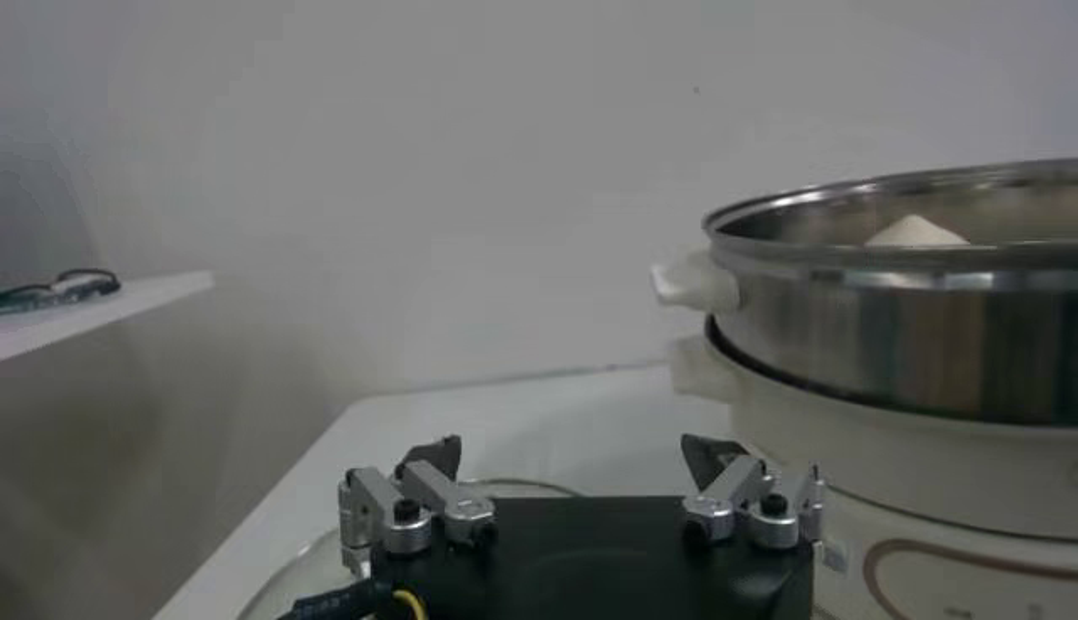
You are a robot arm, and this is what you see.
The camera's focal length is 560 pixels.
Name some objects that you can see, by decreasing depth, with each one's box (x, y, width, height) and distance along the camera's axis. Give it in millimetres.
1. white shelf: [0, 271, 214, 90]; 433 mm
2. stainless steel steamer pot: [654, 160, 424, 266]; 265 mm
3. white electric cooker: [670, 337, 408, 283]; 246 mm

